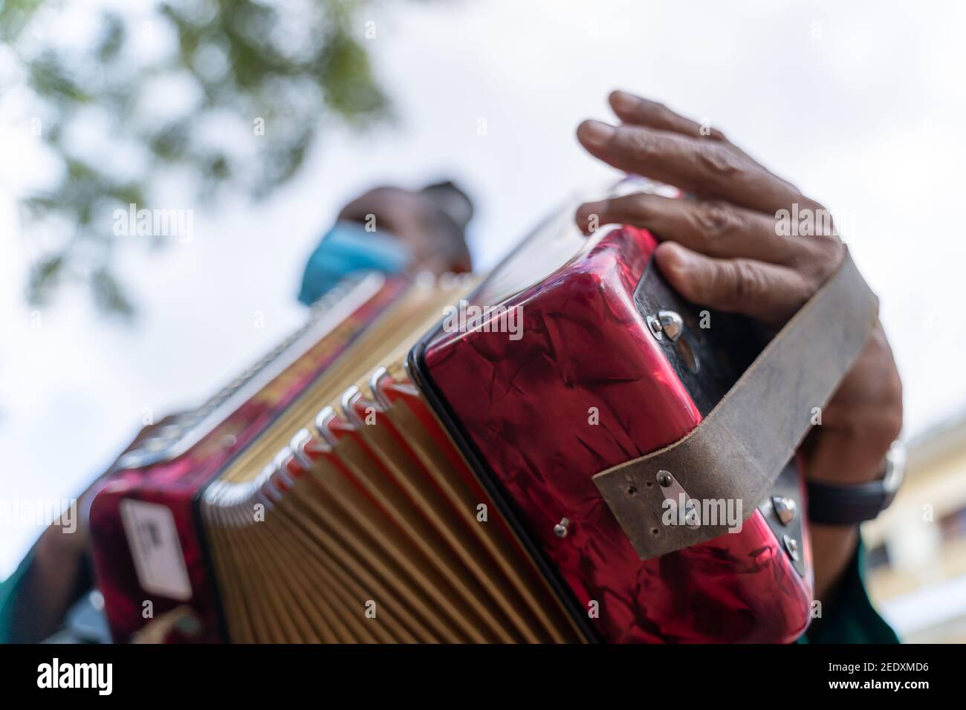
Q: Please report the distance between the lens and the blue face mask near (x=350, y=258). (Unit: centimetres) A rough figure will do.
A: 128 centimetres
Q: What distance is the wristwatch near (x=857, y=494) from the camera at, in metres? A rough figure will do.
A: 0.71 metres
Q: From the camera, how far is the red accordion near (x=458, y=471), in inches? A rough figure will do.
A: 23 inches
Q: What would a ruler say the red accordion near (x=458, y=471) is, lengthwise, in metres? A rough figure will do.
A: 0.39 metres
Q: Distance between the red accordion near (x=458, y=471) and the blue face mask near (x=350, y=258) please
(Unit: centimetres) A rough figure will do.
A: 72 centimetres
